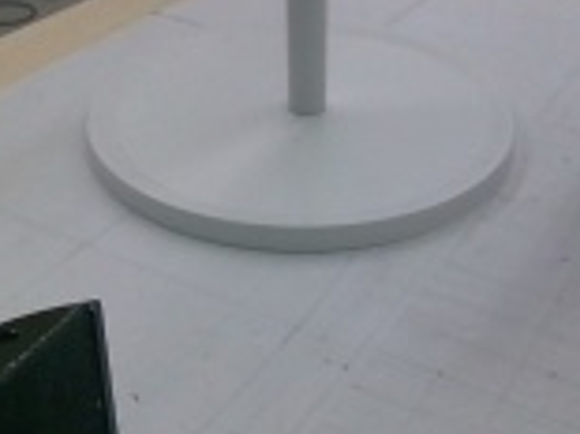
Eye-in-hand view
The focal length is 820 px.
[request] how far the surface at 379,188 from the surface at 102,140
[inches] Roughly is fine. Leave out the unit.
[reply] 5
[request] What depth would a depth sensor at the camera report for the surface at 454,46 in inches? Roughly is fine. Leave out the unit.
[reply] 20
[request] How far is the surface at 121,364 from me, looking through this camera in inches? Roughly is fine. Leave out the unit.
[reply] 11
[request] Checking: how far is the surface at 454,46 from the surface at 196,84 in inches? Roughly is fine. Leave out the unit.
[reply] 7
[request] Depth reading at the surface at 379,188 in inches? Roughly is fine. Leave out the unit.
[reply] 14
[request] Report the depth value at the surface at 196,84. [inches] Roughly is fine. Leave out the unit.
[reply] 18
